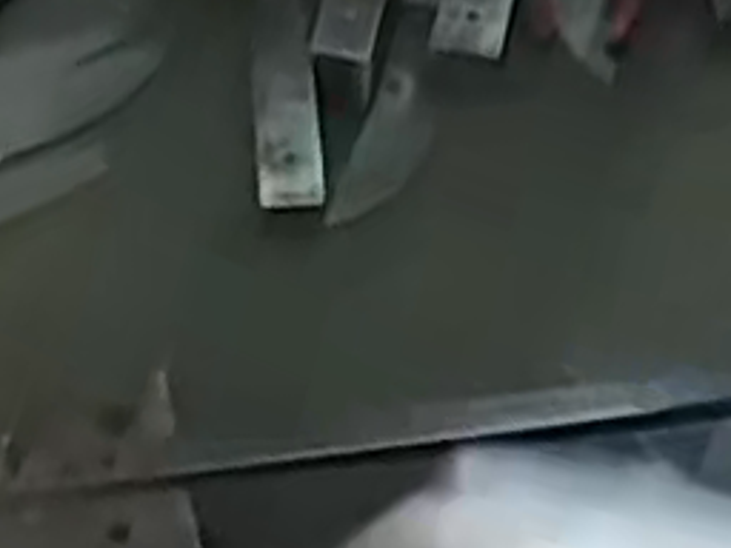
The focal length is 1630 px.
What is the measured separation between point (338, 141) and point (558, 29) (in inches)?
4.63

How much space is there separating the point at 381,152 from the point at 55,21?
0.167 meters

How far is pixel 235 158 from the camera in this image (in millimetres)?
655

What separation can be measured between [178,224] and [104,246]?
0.030m

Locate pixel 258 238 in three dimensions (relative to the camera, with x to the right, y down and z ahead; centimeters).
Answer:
(-4.2, -1.4, 64.4)

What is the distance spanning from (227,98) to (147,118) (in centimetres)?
3.6

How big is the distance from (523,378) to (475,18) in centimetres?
17.9

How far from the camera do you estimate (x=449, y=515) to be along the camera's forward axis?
0.434 meters

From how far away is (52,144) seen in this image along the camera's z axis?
0.695m

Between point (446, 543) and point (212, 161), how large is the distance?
270 mm

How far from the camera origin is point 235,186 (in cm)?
64.9

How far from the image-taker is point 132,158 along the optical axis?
67.2 cm

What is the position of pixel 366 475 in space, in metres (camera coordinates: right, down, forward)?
(0.000, 0.067, 0.543)

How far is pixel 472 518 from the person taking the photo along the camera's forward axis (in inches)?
16.83

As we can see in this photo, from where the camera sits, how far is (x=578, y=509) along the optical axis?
414mm

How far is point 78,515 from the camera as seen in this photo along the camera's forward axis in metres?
0.527

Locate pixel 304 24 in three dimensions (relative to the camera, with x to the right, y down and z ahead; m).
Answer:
(-0.026, -0.104, 0.686)

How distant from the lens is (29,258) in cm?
62.9
